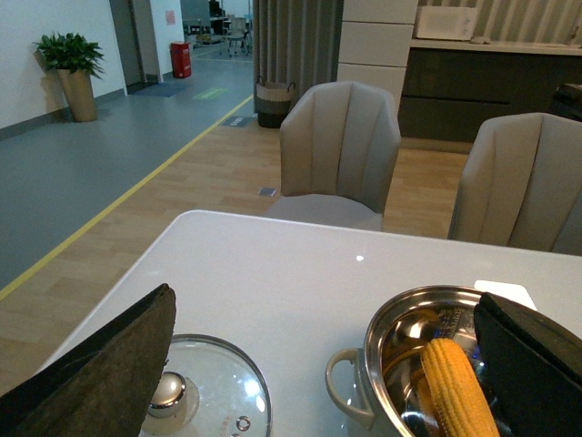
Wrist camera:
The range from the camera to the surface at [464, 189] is 1.09 m.
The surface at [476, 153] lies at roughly 1.06 m from the camera.
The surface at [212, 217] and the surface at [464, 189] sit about 0.75 m from each other.
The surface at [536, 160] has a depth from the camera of 1.05 m.
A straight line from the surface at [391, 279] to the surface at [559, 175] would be 0.71 m long.
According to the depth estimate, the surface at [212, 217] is 0.85 m from the camera.
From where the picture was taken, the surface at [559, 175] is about 1.01 m away.
